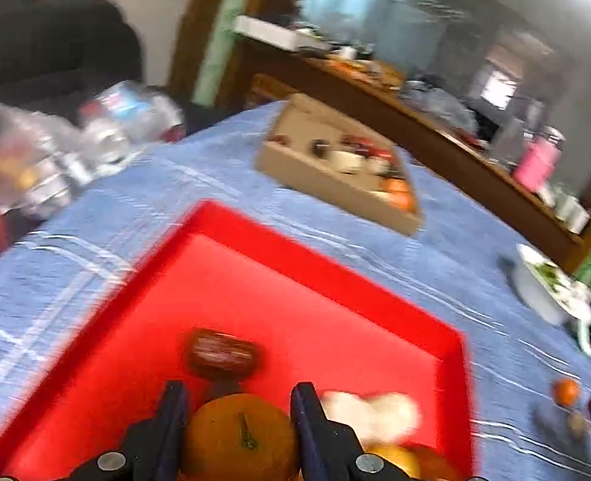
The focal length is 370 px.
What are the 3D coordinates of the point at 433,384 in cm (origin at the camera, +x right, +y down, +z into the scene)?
(11.1, 10.7, 25.9)

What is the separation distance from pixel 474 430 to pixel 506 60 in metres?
1.09

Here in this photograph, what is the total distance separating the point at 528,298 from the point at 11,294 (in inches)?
23.10

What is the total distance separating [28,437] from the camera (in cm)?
11.1

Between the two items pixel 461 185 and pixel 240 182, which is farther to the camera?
pixel 461 185

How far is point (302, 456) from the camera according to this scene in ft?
0.29

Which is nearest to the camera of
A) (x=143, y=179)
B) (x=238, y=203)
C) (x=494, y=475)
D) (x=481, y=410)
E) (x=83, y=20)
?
(x=494, y=475)

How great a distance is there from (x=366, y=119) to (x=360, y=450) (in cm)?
97.9

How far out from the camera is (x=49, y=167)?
0.60 meters

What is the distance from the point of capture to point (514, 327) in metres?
0.40

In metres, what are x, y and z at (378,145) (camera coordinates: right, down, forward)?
(0.149, -0.171, 0.637)

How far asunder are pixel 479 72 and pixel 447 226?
0.71 m

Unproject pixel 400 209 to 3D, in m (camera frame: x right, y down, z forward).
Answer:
(0.118, -0.037, 0.405)

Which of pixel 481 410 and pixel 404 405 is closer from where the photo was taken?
pixel 404 405

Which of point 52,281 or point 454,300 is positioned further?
point 454,300

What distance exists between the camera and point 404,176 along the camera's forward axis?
536 millimetres

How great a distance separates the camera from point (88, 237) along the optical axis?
220 millimetres

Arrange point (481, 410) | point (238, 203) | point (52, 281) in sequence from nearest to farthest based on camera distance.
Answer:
point (52, 281) < point (481, 410) < point (238, 203)

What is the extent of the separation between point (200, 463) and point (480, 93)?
118.1cm

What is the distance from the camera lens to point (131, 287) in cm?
18.2

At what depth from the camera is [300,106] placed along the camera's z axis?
0.64 m

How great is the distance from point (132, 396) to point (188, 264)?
108 mm

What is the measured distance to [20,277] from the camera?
0.17 metres
